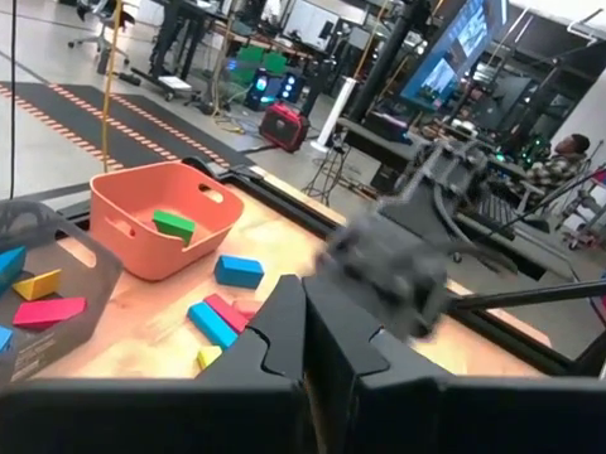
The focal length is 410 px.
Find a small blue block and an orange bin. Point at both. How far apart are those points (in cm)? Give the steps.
Small blue block: pixel (239, 271), depth ≈ 55.0 cm
Orange bin: pixel (167, 187), depth ≈ 62.7 cm
Offset in the image plane ≈ 16.7 cm
Depth offset = 62.7 − 55.0 = 7.7 cm
Total distance = √(offset in the image plane² + depth offset²) = √(16.7² + 7.7²) = 18.4 cm
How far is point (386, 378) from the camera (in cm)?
5.8
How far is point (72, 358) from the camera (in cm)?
37.2
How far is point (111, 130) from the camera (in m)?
2.88
